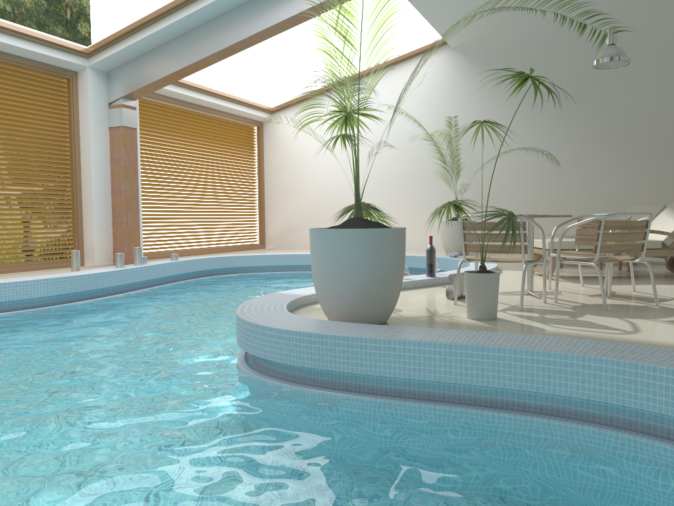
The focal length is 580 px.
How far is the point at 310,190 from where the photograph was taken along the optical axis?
1341 cm

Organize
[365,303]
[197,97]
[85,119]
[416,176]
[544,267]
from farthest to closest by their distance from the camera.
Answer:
[416,176], [197,97], [85,119], [544,267], [365,303]

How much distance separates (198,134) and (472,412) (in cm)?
1039

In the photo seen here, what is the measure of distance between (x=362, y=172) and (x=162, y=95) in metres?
4.48

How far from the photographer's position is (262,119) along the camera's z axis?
1360 centimetres

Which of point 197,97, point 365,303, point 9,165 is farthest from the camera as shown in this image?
point 197,97

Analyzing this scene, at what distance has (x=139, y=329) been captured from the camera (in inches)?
205

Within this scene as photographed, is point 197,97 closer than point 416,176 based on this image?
Yes

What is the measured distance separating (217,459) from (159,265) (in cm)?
657

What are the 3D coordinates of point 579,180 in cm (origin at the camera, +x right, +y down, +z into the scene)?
(457, -137, 1101)

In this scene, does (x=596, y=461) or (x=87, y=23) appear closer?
(x=596, y=461)

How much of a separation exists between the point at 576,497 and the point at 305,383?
5.74 feet

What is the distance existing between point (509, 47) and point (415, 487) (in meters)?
10.9

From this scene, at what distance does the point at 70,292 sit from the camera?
683cm

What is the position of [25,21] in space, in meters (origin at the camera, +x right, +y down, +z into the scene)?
(-9.45, -7.03, 17.74)

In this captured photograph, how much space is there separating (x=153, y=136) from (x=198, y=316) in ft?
20.0

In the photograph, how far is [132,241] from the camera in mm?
9378

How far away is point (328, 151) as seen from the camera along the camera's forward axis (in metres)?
13.2

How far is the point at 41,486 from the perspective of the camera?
214 centimetres

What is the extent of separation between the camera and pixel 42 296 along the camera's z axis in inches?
261

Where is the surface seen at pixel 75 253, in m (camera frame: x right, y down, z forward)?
(-3.49, 0.00, 7.79)

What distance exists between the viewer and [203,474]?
2.22 m

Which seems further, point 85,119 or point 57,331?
point 85,119
